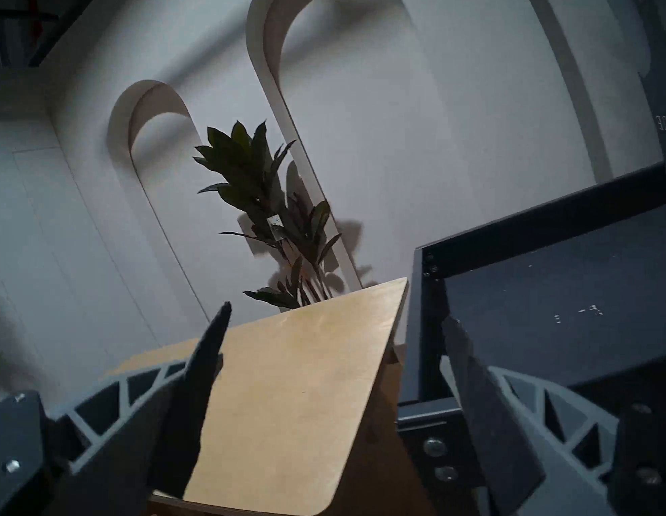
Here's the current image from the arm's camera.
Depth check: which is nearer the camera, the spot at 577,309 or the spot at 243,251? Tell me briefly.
I'd say the spot at 577,309.
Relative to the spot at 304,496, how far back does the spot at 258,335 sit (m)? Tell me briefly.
The spot at 258,335 sits 0.55 metres further back.
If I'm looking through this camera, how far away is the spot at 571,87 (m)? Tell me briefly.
It's about 1.37 metres away.
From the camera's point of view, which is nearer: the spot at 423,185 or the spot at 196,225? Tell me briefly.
Should be the spot at 423,185.
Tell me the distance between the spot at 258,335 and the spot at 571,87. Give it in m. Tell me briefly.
Straight line: 1.74 metres.
